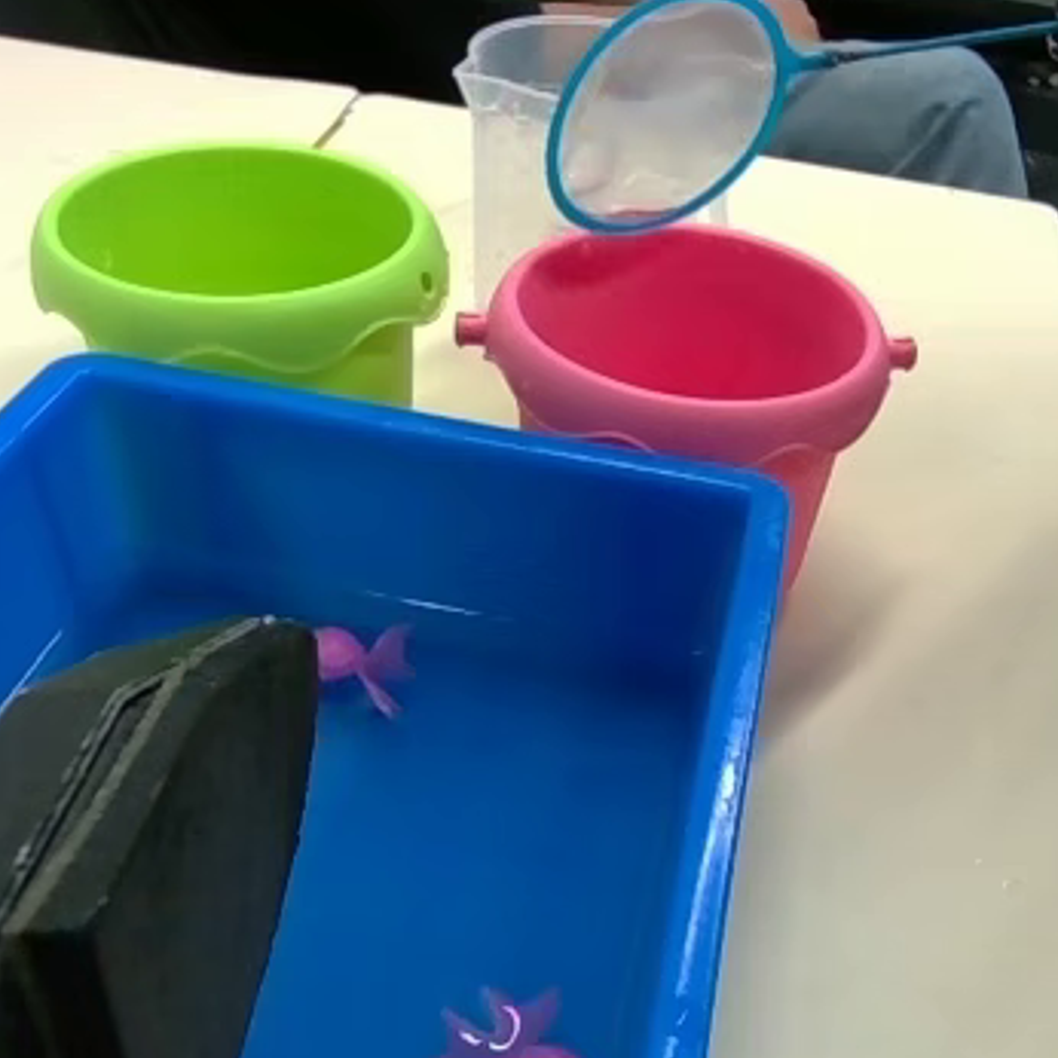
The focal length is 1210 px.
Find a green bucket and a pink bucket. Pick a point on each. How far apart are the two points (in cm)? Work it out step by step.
Green bucket: at (249, 258), depth ≈ 41.2 cm
Pink bucket: at (692, 337), depth ≈ 41.0 cm
Offset across the image ≈ 15.4 cm
Depth offset = 41.2 - 41.0 = 0.2 cm
Straight-line distance = √(offset across the image² + depth offset²) = √(15.4² + 0.2²) = 15.4 cm
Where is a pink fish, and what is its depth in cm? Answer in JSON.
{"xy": [377, 665], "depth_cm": 34.6}
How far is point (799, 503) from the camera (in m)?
0.35
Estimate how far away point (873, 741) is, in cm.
36.8
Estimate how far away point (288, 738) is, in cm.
9.1
